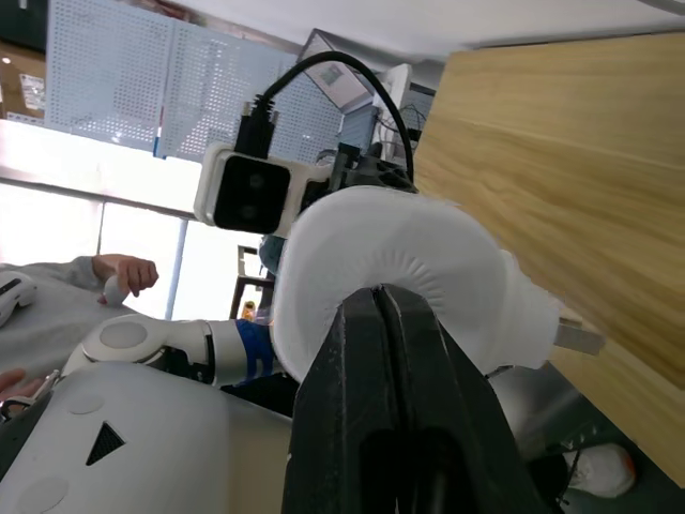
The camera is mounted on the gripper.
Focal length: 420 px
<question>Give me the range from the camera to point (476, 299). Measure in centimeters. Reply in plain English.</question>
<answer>Seen from the camera, point (476, 299) lies at a depth of 11.6 cm.</answer>
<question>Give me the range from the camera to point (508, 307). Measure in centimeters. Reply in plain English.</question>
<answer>Seen from the camera, point (508, 307) lies at a depth of 12.3 cm.</answer>
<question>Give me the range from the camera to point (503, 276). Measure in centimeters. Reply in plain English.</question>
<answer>Seen from the camera, point (503, 276) lies at a depth of 11.8 cm.</answer>
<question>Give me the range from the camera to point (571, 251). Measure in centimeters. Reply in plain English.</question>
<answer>Seen from the camera, point (571, 251) lies at a depth of 42.3 cm.</answer>
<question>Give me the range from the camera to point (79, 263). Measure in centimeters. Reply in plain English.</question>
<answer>Seen from the camera, point (79, 263) lies at a depth of 95.5 cm.</answer>
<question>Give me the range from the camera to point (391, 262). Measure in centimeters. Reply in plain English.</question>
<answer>Seen from the camera, point (391, 262) lies at a depth of 11.0 cm.</answer>
